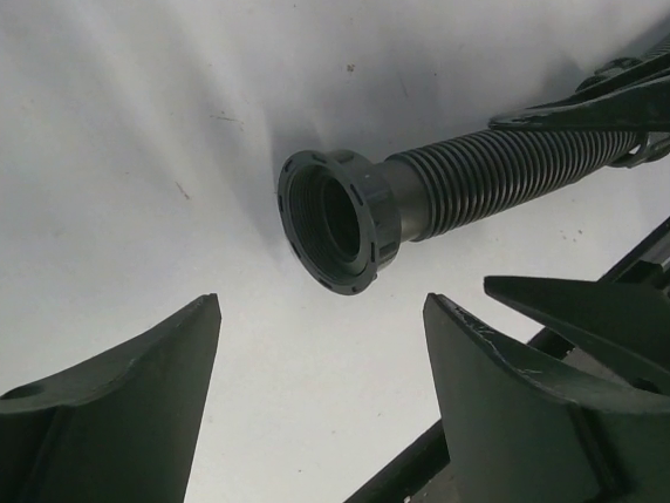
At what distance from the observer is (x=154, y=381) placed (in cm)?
9.3

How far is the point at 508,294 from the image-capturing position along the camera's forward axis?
0.655 feet

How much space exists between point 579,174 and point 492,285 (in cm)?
10.1

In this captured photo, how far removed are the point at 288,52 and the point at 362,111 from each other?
50 millimetres

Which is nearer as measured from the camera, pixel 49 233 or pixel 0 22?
pixel 0 22

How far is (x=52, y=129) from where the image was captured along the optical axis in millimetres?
177

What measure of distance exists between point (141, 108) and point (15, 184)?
0.06 metres

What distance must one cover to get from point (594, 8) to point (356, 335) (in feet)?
0.86

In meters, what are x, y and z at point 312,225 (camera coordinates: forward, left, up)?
(0.225, 0.011, 0.013)

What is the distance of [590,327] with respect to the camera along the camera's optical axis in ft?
0.58

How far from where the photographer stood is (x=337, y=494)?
0.30 m

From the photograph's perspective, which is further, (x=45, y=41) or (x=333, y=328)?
(x=333, y=328)

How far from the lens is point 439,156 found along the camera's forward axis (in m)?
0.22

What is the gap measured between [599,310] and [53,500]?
185 millimetres

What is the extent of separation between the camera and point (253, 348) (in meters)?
0.25

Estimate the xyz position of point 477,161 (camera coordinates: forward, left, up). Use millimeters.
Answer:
(221, -68, 43)

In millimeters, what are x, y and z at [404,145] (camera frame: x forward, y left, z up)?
(259, -39, 60)

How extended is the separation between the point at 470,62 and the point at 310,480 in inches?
10.69

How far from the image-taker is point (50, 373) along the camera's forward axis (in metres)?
0.20

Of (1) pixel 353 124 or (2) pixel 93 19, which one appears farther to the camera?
(1) pixel 353 124

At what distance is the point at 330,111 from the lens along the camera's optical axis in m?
0.23

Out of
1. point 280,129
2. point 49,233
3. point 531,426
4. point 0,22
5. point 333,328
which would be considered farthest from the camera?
point 333,328

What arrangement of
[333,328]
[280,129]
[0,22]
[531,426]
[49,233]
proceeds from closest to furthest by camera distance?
1. [531,426]
2. [0,22]
3. [49,233]
4. [280,129]
5. [333,328]
